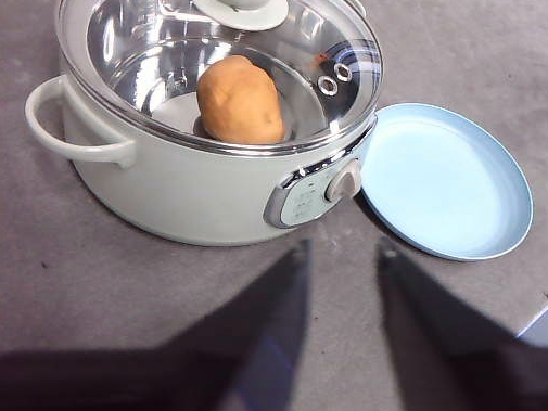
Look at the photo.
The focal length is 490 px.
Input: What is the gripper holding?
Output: Nothing
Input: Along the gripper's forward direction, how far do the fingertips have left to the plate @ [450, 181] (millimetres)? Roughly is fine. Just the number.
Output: 374
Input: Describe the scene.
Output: A pale electric pot with a clear lid sits on a grey surface, with a roundish orange-brown item inside it. A light blue round plate lies to its right. Blurry dark gripper fingers show at the bottom.
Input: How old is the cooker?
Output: I can't tell the cooker's age from the photo.
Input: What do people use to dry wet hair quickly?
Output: A hair dryer
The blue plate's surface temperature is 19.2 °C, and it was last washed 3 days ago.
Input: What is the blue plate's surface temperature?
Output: The blue plate's surface temperature is 19.2 °C.
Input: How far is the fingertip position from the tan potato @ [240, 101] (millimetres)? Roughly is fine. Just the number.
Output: 266
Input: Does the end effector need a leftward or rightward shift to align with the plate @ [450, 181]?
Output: right
